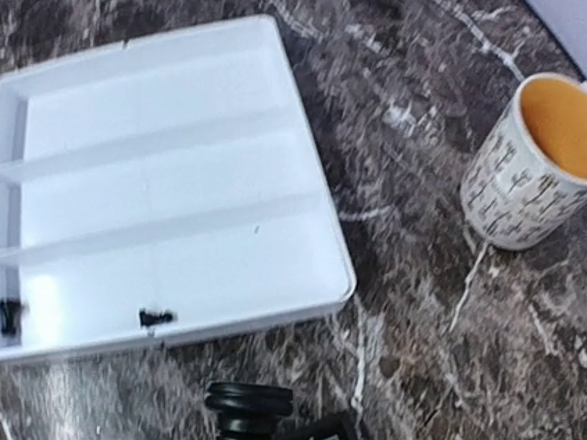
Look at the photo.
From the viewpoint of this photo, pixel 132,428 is 0.30 m away.
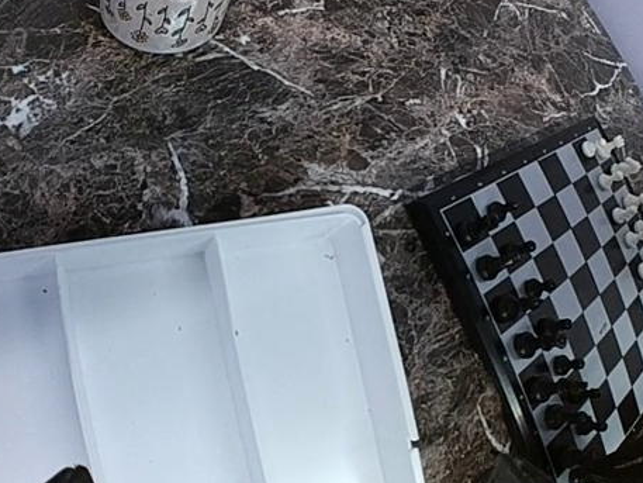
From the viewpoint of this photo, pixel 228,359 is 0.25 m away.
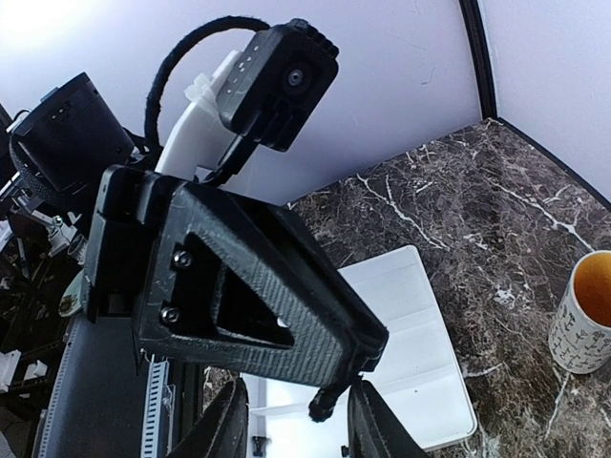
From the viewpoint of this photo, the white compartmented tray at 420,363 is 0.36 m away.
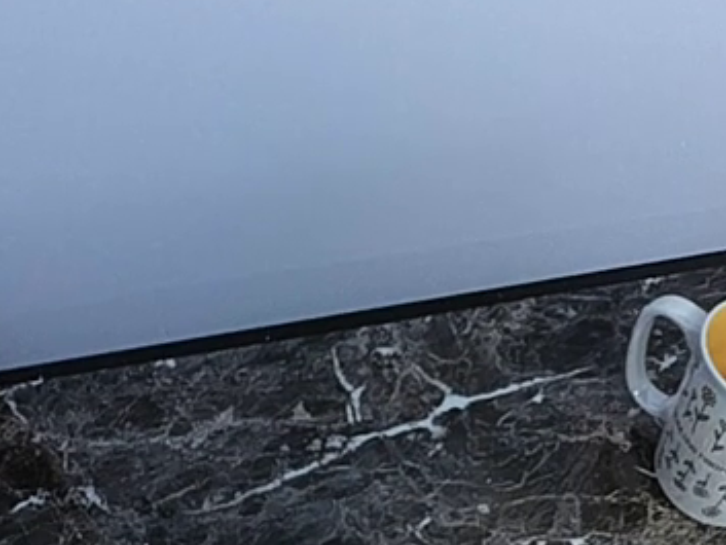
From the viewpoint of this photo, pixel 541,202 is 0.53 m away.
